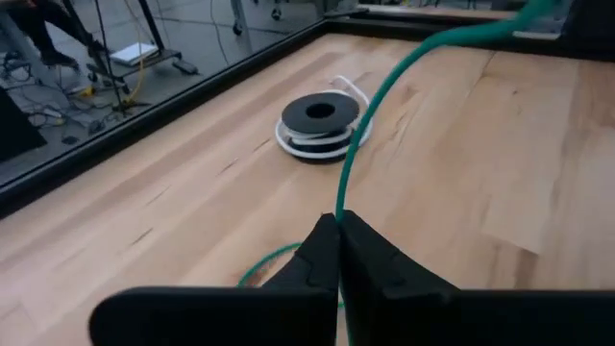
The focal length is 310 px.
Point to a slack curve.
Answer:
(422, 53)

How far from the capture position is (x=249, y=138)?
1.026ft

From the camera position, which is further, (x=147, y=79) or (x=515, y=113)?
(x=147, y=79)

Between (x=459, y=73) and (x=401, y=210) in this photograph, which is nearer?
(x=401, y=210)

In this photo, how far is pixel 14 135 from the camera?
1.808 m

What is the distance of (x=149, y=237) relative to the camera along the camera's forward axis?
227 mm

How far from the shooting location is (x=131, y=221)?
242 millimetres

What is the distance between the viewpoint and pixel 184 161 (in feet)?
0.966

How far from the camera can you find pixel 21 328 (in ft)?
0.602

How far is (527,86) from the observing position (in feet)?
1.088

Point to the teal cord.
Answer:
(338, 208)

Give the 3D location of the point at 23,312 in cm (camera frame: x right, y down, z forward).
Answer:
(-17.7, 8.5, 19.1)

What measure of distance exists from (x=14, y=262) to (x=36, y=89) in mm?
2636

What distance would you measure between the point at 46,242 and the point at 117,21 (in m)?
3.197

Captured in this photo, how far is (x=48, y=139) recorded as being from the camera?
1.929 m

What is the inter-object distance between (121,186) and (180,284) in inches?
5.06

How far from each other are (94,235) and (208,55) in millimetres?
2892

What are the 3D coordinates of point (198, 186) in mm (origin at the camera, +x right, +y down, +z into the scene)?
(-95, 9, 265)

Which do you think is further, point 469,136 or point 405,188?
point 469,136
